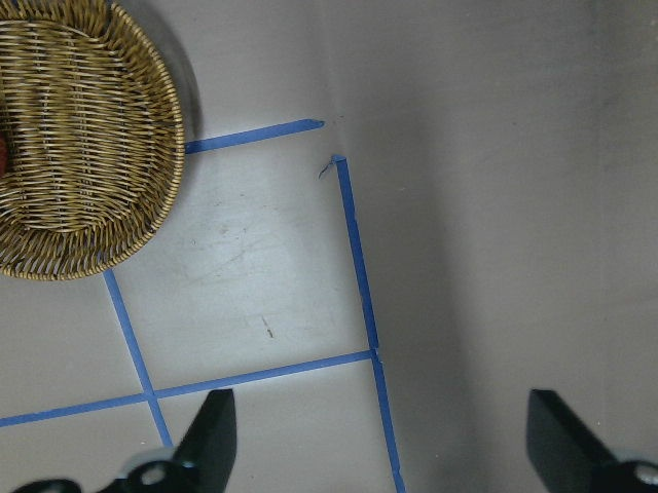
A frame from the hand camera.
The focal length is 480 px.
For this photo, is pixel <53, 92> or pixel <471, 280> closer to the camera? pixel <53, 92>
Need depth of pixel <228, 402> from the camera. ~0.139 meters
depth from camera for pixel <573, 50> ~0.412 meters
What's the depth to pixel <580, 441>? ~0.116 meters
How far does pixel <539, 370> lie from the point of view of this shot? ~0.498 meters
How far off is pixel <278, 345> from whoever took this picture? ~0.475 meters
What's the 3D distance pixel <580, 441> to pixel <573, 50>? ~0.396 meters
